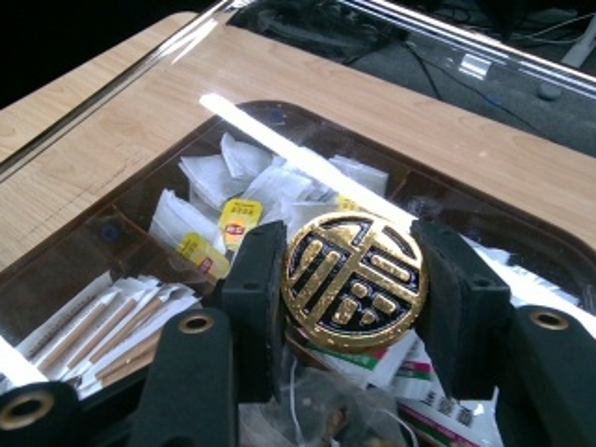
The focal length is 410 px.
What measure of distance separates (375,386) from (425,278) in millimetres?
100

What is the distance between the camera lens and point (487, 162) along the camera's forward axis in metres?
0.320

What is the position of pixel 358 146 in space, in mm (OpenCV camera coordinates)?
(39, -49, 255)

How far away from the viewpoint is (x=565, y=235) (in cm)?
20.1

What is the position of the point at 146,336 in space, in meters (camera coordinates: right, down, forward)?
(-0.075, 0.056, 0.204)

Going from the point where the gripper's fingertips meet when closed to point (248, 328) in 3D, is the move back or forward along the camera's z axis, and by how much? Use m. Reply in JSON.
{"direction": "back", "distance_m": 0.040}

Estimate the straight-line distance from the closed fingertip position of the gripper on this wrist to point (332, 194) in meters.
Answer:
0.143

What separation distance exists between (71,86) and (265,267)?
0.413 meters

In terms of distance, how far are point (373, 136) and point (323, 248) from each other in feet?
0.873

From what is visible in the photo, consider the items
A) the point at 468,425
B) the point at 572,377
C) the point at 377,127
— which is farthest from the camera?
the point at 377,127

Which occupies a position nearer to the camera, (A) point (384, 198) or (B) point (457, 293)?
(B) point (457, 293)

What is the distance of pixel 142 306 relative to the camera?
219mm

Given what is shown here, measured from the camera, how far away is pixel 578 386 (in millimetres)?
51

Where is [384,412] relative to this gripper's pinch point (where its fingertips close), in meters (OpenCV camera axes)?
(0.022, 0.070, 0.050)

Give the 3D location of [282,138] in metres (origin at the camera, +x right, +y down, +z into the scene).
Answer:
(-0.011, -0.059, 0.284)

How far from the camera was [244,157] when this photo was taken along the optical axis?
27.4 centimetres

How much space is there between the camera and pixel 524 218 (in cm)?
21.1

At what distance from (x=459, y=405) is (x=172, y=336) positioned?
159 millimetres

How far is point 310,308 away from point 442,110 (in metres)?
0.325

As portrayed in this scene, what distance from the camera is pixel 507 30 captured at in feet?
4.927

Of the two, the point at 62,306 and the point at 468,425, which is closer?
the point at 468,425

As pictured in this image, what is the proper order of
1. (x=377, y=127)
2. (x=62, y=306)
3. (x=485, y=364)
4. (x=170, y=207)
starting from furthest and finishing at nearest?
(x=377, y=127) > (x=170, y=207) > (x=62, y=306) > (x=485, y=364)

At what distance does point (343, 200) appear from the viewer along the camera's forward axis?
0.252 m

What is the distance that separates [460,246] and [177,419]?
65 mm

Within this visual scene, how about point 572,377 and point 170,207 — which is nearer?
point 572,377

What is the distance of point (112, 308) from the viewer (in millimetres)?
218

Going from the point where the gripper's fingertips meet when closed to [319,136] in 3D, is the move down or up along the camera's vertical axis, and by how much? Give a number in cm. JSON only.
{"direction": "up", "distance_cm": 6.4}
